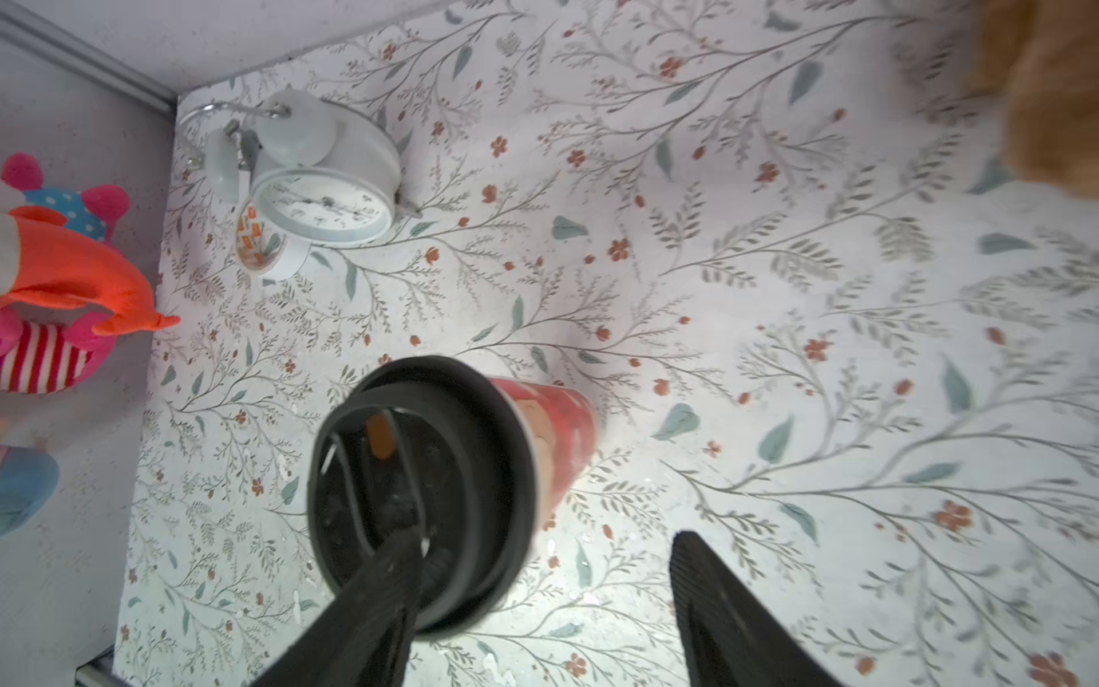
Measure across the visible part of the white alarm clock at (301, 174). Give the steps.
Actual span ~ 12.9 cm
Edge pixels: (269, 97), (331, 245)
Span in pixels = sqrt((331 - 269)**2 + (245 - 97)**2) = 160 px
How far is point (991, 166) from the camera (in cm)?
22.1
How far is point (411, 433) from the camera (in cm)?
12.7
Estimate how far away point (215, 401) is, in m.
0.451
